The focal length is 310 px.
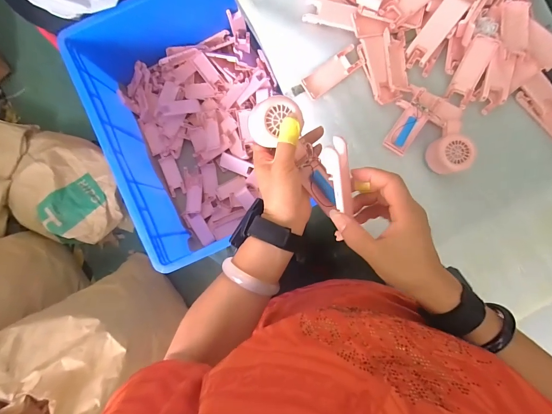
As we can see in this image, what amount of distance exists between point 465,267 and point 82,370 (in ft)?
3.17

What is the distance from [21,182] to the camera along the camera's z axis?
1102mm

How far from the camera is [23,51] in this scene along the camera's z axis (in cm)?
130.1

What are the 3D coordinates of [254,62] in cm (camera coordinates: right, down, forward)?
(-5.4, -36.6, 77.3)

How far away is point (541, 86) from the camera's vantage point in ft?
1.57

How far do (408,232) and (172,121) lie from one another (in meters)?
0.69

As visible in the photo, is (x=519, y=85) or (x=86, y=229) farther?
(x=86, y=229)

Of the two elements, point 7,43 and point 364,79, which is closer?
point 364,79

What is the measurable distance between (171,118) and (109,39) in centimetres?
20.5

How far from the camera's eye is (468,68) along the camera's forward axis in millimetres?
487

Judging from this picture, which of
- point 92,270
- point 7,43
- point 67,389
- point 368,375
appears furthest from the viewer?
point 7,43

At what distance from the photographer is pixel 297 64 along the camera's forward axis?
526 millimetres

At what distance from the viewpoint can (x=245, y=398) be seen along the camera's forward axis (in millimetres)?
202

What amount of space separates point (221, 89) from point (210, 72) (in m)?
0.05

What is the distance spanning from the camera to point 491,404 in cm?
21.8

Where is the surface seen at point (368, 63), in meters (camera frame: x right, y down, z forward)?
(0.153, -0.235, 0.499)

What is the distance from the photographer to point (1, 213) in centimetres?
111.4

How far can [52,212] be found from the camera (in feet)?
3.49

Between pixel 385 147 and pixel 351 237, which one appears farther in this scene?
pixel 385 147

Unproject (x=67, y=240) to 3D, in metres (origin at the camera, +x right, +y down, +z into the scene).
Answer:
(-0.770, 0.124, 1.139)

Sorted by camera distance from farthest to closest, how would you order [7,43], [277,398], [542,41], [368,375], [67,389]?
[7,43], [67,389], [542,41], [368,375], [277,398]

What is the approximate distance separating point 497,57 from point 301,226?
0.42 meters

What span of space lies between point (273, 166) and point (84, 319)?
855 mm
